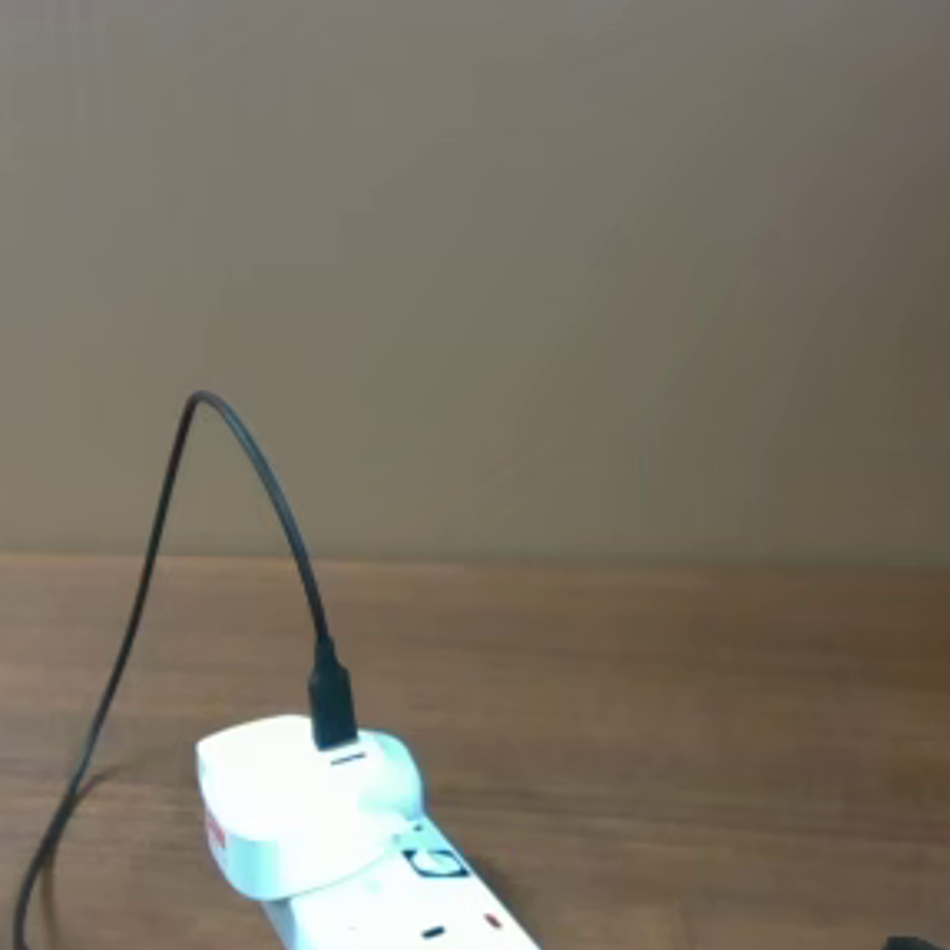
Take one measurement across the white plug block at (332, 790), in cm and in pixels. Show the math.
Physical span ≈ 7.1 cm
Endpoints: (205, 829), (415, 766)
Span in pixels = √((415 − 205)² + (829 − 766)²) = 219 px
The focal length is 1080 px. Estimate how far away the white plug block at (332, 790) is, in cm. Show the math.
Depth = focal length × physical span / span in pixels = 1080 × 7.1 / 219 = 35.0 cm
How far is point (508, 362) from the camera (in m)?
0.597
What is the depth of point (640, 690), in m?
0.504
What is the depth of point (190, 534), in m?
0.664
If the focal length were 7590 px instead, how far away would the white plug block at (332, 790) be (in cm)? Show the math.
Depth = focal length × physical span / span in pixels = 7590 × 7.1 / 219 = 246.1 cm
